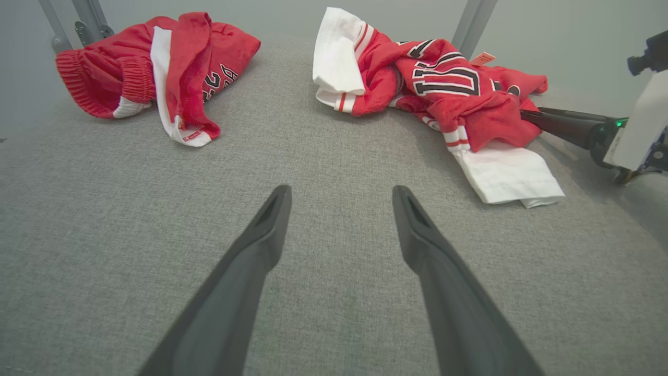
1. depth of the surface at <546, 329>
6.0 inches.
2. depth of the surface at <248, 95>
10.3 inches.
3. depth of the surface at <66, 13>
23.6 inches.
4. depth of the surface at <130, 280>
5.6 inches.
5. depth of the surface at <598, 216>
8.1 inches.
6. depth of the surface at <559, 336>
5.9 inches.
